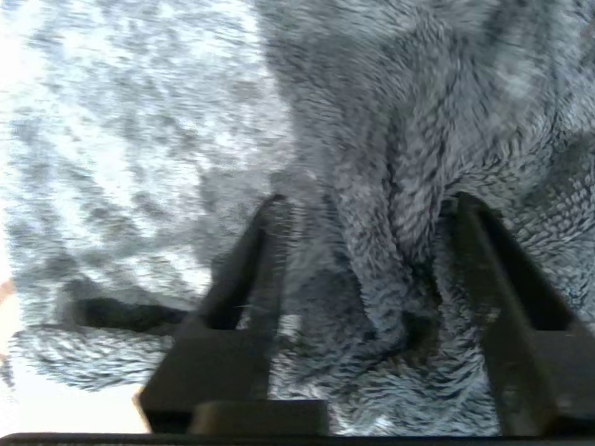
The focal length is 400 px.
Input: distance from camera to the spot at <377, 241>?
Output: 128 mm
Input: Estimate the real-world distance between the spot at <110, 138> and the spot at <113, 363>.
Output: 78 mm
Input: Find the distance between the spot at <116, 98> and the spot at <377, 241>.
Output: 99 mm
